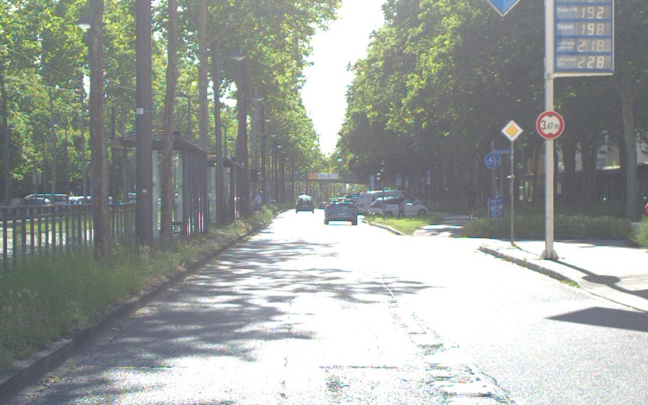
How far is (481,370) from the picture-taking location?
1495 cm

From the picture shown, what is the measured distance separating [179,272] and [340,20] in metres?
36.5

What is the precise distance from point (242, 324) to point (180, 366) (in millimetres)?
4570

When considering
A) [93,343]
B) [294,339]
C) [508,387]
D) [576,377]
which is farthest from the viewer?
[294,339]

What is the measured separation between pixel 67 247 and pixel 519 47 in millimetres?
54954

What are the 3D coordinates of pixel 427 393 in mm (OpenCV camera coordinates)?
(794, 1450, 13089)

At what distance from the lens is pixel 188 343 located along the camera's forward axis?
17.1 meters

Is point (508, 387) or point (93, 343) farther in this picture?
point (93, 343)

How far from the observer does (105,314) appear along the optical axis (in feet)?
60.3

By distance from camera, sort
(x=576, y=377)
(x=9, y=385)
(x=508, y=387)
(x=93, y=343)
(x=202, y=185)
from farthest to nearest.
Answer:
(x=202, y=185)
(x=93, y=343)
(x=576, y=377)
(x=508, y=387)
(x=9, y=385)

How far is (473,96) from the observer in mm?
78131

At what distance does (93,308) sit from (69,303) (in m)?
0.28

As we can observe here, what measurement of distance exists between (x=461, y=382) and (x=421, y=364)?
55.7 inches

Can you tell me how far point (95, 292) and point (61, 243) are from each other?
17.3ft

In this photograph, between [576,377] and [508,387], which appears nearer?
[508,387]

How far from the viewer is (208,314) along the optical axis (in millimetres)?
21110

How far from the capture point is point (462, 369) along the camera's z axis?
15143 millimetres

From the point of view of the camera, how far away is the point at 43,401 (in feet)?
40.8

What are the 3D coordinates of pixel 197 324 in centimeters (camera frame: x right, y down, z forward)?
(-143, 137, 1928)

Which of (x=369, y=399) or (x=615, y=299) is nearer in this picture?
(x=369, y=399)

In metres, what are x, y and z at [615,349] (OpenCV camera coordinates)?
(2.93, 1.47, 17.25)

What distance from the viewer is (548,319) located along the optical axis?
2118 cm

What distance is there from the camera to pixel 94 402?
40.4ft
